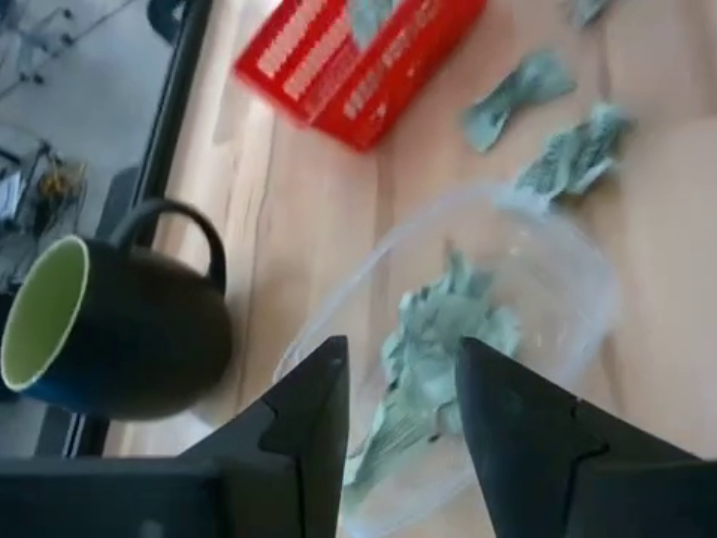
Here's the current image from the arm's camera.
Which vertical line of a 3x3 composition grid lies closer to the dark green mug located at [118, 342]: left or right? left
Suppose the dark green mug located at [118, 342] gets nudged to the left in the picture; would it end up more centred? no
